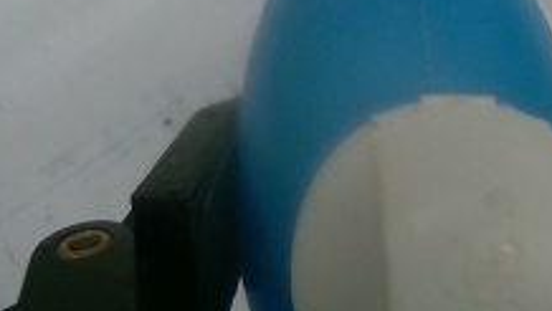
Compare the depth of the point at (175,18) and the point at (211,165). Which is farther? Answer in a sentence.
The point at (175,18) is deeper.
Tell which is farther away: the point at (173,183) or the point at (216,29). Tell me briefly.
The point at (216,29), by depth.
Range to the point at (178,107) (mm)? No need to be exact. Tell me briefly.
243 mm from the camera.
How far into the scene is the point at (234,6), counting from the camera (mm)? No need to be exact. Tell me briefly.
237 mm or so.
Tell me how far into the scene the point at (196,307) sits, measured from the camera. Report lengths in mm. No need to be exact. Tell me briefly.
Roughly 76 mm from the viewpoint.
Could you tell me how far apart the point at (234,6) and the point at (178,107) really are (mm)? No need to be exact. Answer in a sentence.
They're about 50 mm apart.
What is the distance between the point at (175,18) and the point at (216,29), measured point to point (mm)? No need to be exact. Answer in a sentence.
It comes to 18 mm.
